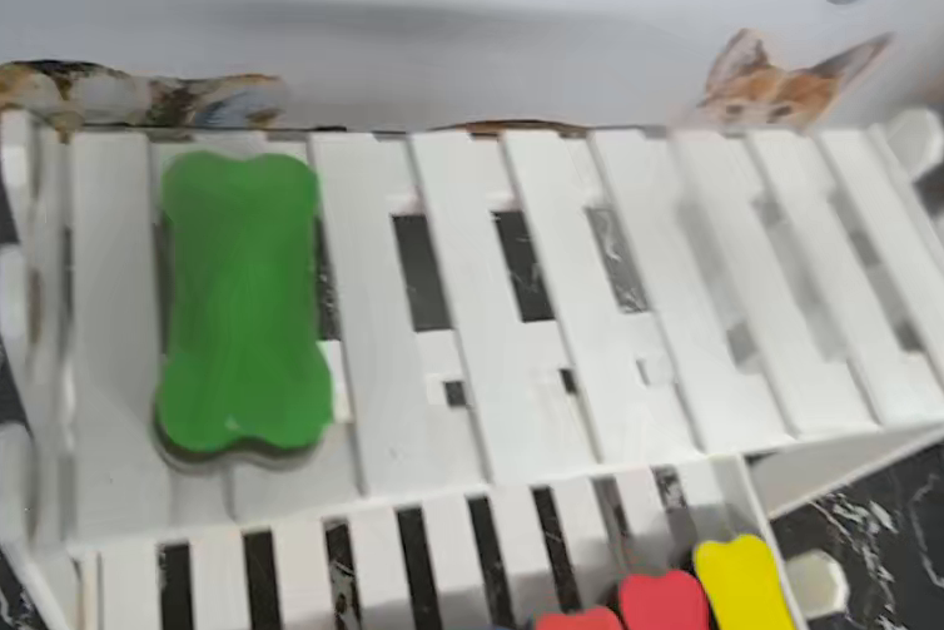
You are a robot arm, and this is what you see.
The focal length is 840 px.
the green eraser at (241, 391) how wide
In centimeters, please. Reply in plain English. roughly 3.2 cm
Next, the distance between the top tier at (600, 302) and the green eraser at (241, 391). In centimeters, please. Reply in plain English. 10.7 cm
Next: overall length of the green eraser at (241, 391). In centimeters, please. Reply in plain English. 6.7 cm or so.
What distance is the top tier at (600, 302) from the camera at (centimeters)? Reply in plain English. Maybe 23.7 cm.
